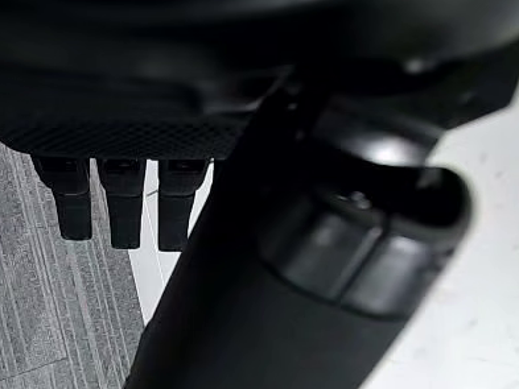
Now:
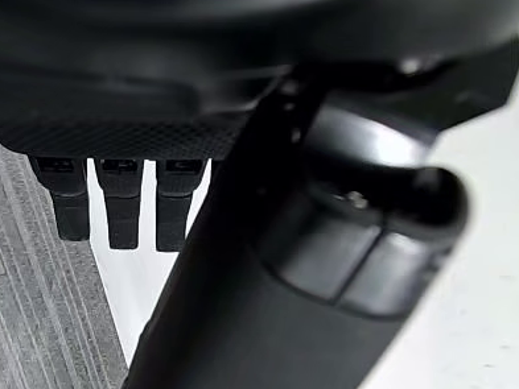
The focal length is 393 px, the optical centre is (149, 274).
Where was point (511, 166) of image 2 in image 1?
out of view
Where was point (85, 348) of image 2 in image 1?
out of view
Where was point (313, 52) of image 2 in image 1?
on the gripper
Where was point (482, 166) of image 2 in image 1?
out of view
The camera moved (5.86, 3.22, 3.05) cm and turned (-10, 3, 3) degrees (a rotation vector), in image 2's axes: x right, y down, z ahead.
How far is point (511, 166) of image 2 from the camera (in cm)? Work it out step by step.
Match in image 1: out of view, so can't triangulate
Depth by eye ≈ 21.4 cm
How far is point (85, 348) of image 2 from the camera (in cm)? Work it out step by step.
Match in image 1: out of view, so can't triangulate
Depth by eye ≈ 67.7 cm
